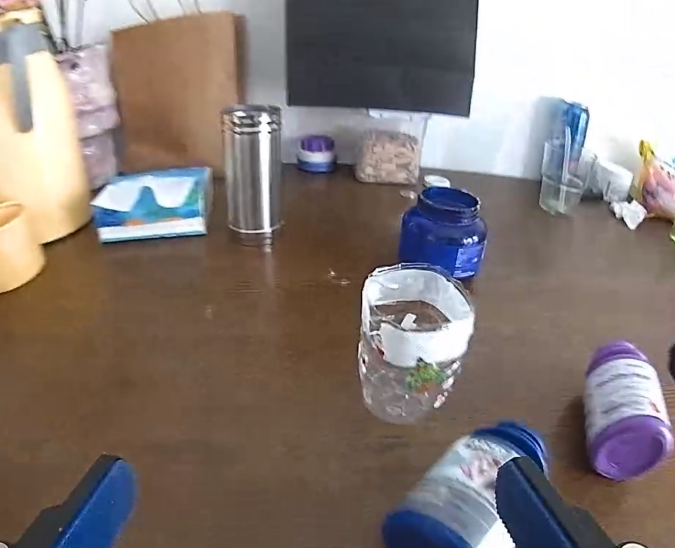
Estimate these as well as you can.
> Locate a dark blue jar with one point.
(442, 233)
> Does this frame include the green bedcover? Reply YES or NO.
NO
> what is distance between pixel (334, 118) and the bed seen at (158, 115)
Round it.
No bed in view
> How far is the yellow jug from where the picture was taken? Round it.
42 centimetres
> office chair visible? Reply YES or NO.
NO
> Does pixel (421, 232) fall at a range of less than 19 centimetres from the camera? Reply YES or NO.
NO
